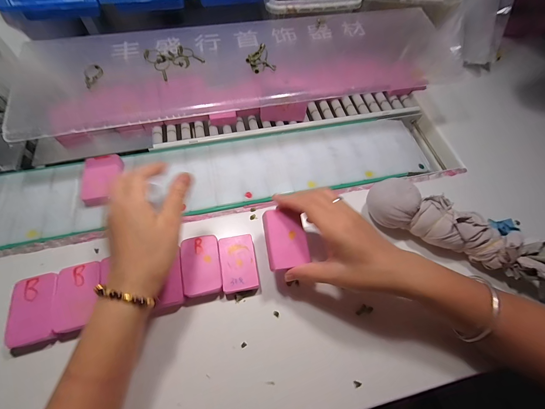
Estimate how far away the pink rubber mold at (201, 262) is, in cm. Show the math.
Edge pixels: (196, 236), (203, 296)
Real size ~ 7.5 cm
Apparent size = sqrt((203 - 196)**2 + (296 - 236)**2) = 60 px
Focal length ~ 250 px
Distance = focal length * real size / apparent size = 250 * 7.5 / 60 = 31.2 cm
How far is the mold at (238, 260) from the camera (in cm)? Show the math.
Edge pixels: (233, 236), (241, 291)
Real size ~ 7.1 cm
Apparent size = sqrt((241 - 233)**2 + (291 - 236)**2) = 56 px
Distance = focal length * real size / apparent size = 250 * 7.1 / 56 = 31.7 cm
